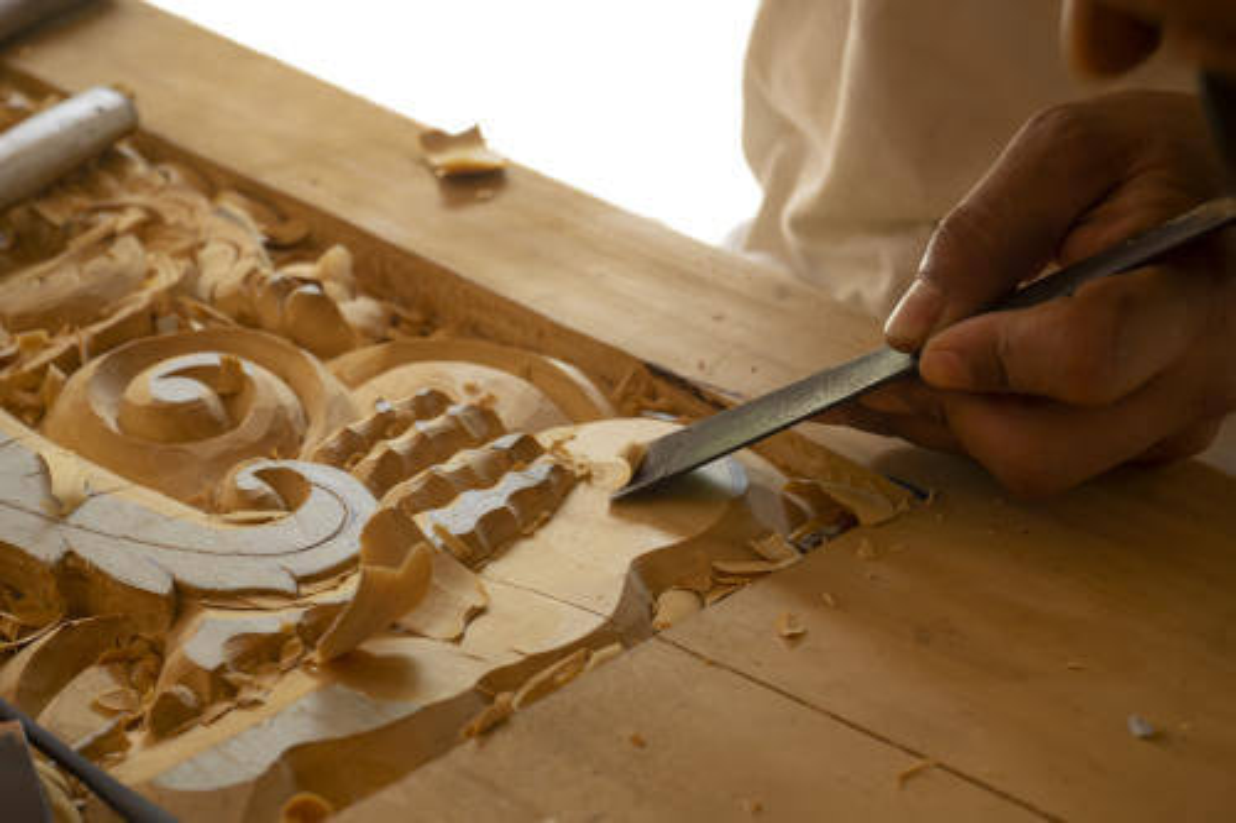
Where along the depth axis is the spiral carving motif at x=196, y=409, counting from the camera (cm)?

Looks like 41.4cm.

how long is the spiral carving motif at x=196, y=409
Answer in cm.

It comes to about 6.3cm.

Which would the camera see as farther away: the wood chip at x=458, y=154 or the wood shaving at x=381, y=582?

The wood chip is the farther one.

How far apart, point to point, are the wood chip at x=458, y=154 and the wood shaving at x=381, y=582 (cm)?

Best guess: 19.3cm.

